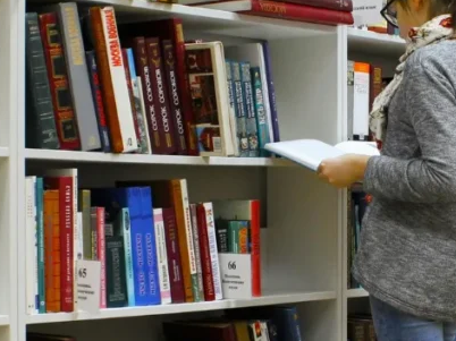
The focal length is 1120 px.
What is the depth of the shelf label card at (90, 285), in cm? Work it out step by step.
Endpoints: (88, 259), (88, 311)
True size ≈ 10.4 cm
Size in pixels = 311 − 259 = 52 px
Distance from the camera = focal length × true size / size in pixels = 1120 × 10.4 / 52 = 224.0 cm
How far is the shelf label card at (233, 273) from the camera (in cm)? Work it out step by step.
Endpoints: (235, 253), (235, 299)
True size ≈ 10.5 cm
Size in pixels = 299 − 253 = 46 px
Distance from the camera = focal length × true size / size in pixels = 1120 × 10.5 / 46 = 255.7 cm
